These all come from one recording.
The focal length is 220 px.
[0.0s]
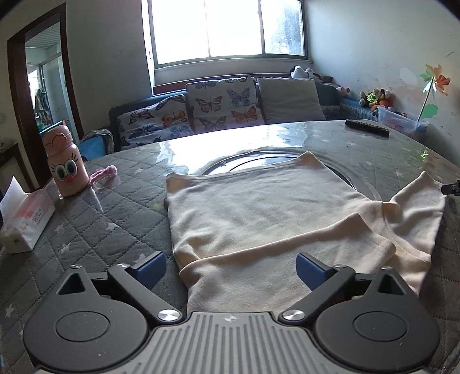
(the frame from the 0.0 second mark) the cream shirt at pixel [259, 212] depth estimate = 0.29 m.
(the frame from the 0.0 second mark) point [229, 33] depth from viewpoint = 2.12 m.
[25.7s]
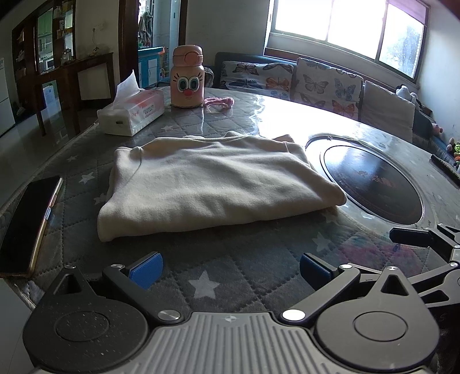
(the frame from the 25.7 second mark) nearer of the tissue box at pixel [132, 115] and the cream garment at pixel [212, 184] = The cream garment.
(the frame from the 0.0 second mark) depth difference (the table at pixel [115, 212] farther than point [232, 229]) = 0.05 m.
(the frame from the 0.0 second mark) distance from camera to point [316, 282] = 0.10 m.
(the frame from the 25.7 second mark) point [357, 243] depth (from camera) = 0.22 m.
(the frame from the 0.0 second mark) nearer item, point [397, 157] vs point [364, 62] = Point [397, 157].
